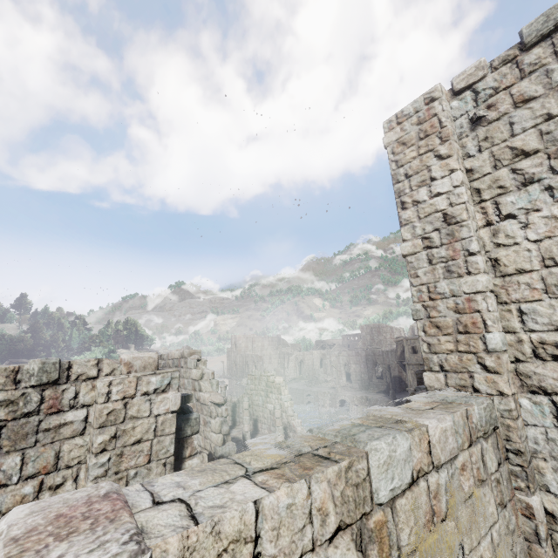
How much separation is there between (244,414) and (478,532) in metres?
19.4

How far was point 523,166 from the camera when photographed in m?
4.74

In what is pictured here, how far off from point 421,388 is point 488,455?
1048 centimetres

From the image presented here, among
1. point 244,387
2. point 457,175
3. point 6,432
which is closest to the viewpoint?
point 6,432

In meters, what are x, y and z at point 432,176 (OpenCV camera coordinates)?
(3.08, -2.05, 5.59)

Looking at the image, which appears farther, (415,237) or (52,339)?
(52,339)

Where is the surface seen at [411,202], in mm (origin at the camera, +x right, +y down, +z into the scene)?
(2804, -1609, 5883)

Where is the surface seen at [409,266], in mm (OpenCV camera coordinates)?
(2719, -264, 5820)

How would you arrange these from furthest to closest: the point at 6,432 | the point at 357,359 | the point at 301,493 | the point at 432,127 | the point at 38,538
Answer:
the point at 357,359 → the point at 432,127 → the point at 6,432 → the point at 301,493 → the point at 38,538

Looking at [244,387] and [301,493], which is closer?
[301,493]

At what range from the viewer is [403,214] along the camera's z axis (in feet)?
19.7

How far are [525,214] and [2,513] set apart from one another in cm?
893

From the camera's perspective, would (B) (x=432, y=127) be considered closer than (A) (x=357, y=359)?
Yes

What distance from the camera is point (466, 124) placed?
5496 mm

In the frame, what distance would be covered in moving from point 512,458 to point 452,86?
6.85 m

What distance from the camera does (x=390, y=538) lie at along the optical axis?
2332 mm

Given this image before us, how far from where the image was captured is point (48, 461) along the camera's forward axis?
411 centimetres

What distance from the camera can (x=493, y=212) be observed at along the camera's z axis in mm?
5031

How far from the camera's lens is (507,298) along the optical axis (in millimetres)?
4762

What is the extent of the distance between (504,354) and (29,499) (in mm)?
7447

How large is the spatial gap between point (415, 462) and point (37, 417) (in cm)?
511

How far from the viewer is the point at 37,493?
3.98m

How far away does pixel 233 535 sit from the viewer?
156cm
